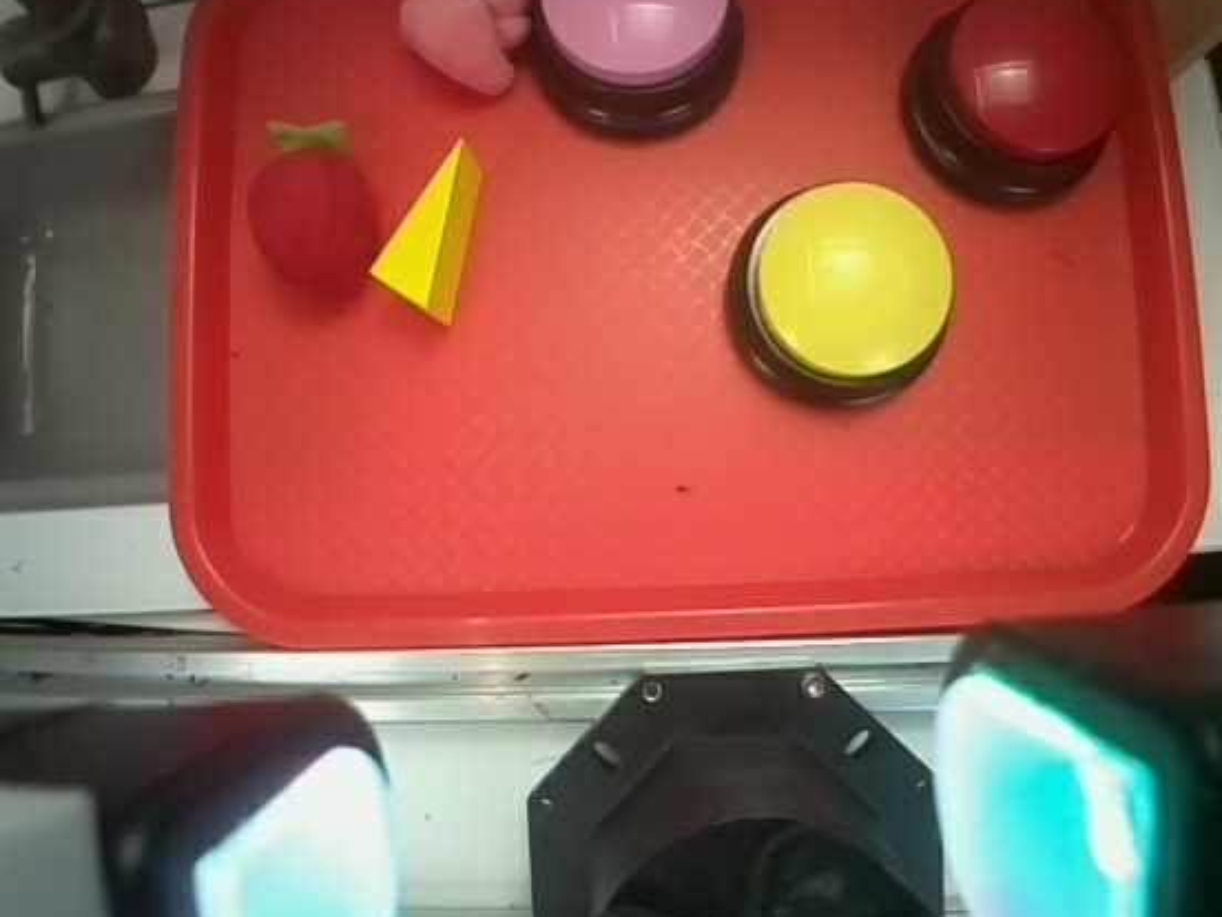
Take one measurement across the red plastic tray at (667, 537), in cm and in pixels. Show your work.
Actual size ≈ 41.0 cm
Edges: (173, 292), (1192, 292)
Size in pixels = 1192 - 173 = 1019 px
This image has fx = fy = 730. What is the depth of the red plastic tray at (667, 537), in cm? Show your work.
Distance = focal length · actual size / size in pixels = 730 · 41.0 / 1019 = 29.4 cm
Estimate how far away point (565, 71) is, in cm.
27.2
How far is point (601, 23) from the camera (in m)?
0.26
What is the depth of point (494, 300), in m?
0.29
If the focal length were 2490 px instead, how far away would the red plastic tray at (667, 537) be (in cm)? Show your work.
Distance = focal length · actual size / size in pixels = 2490 · 41.0 / 1019 = 100.2 cm
